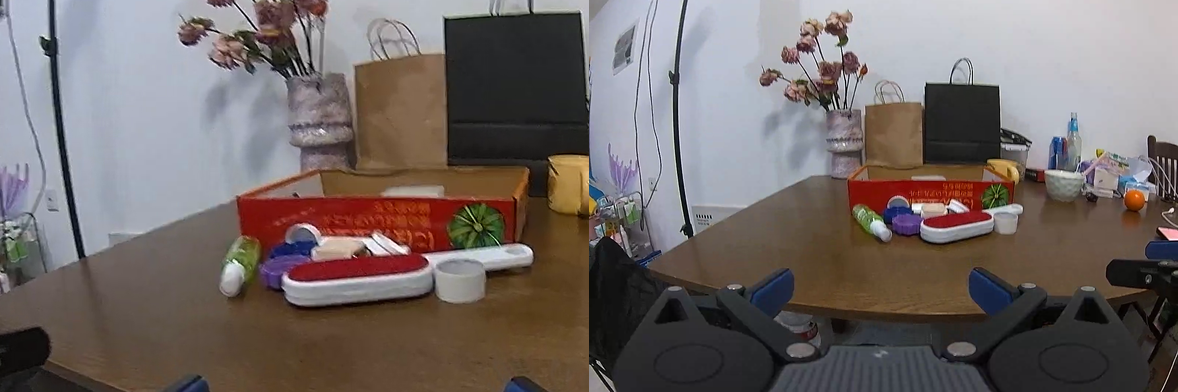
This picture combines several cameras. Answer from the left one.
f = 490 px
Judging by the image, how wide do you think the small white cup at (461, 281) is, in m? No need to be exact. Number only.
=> 0.04
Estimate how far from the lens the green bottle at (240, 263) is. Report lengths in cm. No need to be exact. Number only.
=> 48
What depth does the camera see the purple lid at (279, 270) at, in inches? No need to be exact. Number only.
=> 18
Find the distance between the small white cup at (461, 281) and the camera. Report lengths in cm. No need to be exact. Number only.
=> 41
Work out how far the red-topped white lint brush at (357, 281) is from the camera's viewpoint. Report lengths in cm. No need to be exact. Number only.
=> 41
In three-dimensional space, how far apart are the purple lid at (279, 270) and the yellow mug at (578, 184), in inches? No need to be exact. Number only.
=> 18
